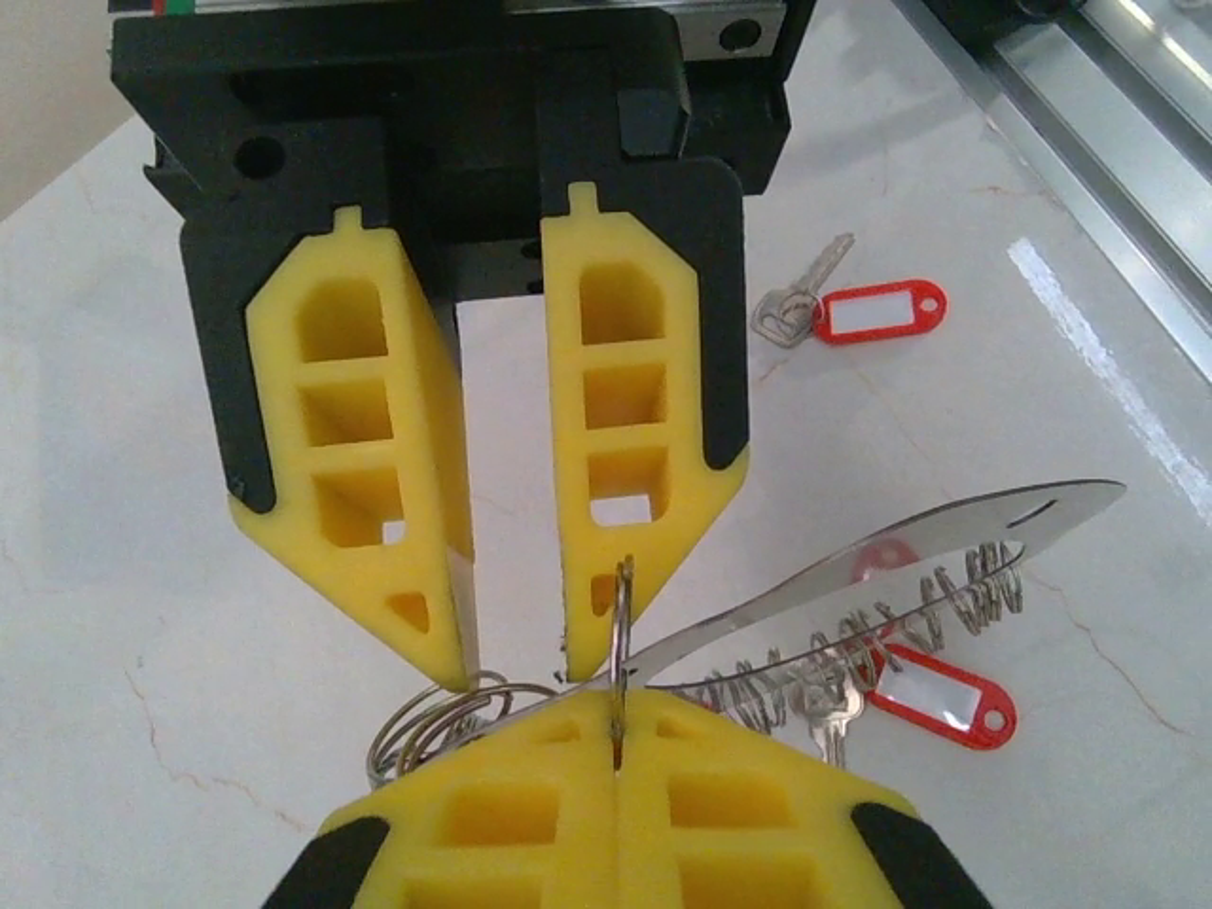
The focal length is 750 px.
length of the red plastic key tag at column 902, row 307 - 47 millimeters.
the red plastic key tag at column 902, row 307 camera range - 279 millimeters.
